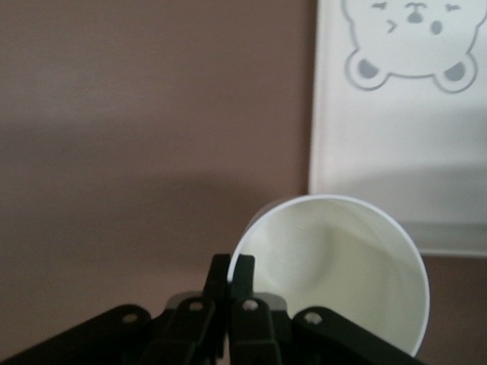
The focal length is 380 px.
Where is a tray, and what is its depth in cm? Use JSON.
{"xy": [439, 127], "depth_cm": 27.5}
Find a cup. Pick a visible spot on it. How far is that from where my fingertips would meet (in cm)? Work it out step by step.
Where the fingertips would meet: pixel (232, 290), depth ≈ 16.4 cm
Cup: pixel (329, 250), depth ≈ 21.0 cm
Forward = object depth − fingertip depth = 21.0 − 16.4 = 4.6 cm
Right of the fingertips ≈ 5.1 cm
Down from the fingertips ≈ -0.5 cm
Straight-line distance = √(forward² + right² + down²) = √(4.6² + 5.1² + (-0.5)²) = 6.9 cm
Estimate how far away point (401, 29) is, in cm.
26.8
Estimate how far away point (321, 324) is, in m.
0.107
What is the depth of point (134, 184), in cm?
28.9
